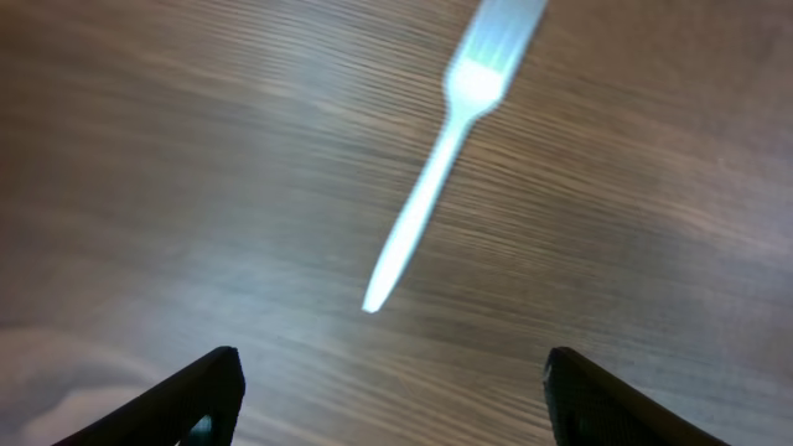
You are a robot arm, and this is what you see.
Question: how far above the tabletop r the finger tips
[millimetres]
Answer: I'd estimate 126 mm.

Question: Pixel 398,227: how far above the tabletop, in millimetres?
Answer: Its height is 0 mm.

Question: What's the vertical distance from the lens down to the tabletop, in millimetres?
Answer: The camera is at 209 mm.

